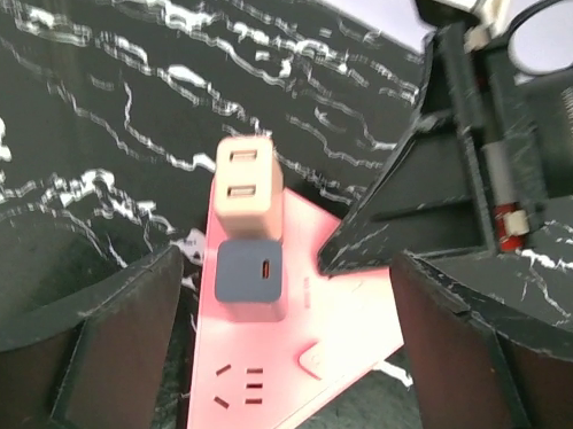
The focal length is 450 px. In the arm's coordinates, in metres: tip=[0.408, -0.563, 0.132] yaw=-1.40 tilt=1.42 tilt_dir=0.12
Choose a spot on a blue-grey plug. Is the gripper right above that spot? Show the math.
Blue-grey plug: at (254, 280)
Spot straight below the gripper: (257, 302)
Offset right in the picture ≈ -0.001 m
Offset up in the picture ≈ 0.009 m
Picture right, in the arm's axes = (cos(yaw), sin(yaw)) = (cos(-1.40), sin(-1.40)) = (0.170, -0.985)
Picture up, in the arm's axes = (-sin(yaw), cos(yaw)) = (0.985, 0.170)
Move = offset right · picture right + offset up · picture up = -0.001 · (0.170, -0.985) + 0.009 · (0.985, 0.170) = (0.009, 0.003) m
Target = tip + move = (0.408, -0.563) + (0.009, 0.003) = (0.417, -0.560) m
Distance to move = √(0.009² + 0.003²) = 0.009 m
Lined up (within 0.02 m)? 0.009 < 0.02, so yes
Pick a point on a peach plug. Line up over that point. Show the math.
Peach plug: at (247, 188)
Spot straight below the gripper: (257, 302)
Offset right in the picture ≈ -0.009 m
Offset up in the picture ≈ 0.045 m
Picture right, in the arm's axes = (cos(yaw), sin(yaw)) = (cos(-1.40), sin(-1.40)) = (0.170, -0.985)
Picture up, in the arm's axes = (-sin(yaw), cos(yaw)) = (0.985, 0.170)
Move = offset right · picture right + offset up · picture up = -0.009 · (0.170, -0.985) + 0.045 · (0.985, 0.170) = (0.043, 0.017) m
Target = tip + move = (0.408, -0.563) + (0.043, 0.017) = (0.451, -0.546) m
Distance to move = √(0.043² + 0.017²) = 0.046 m
Lined up before the move (within 0.02 m)? 0.046 ≥ 0.02, so no
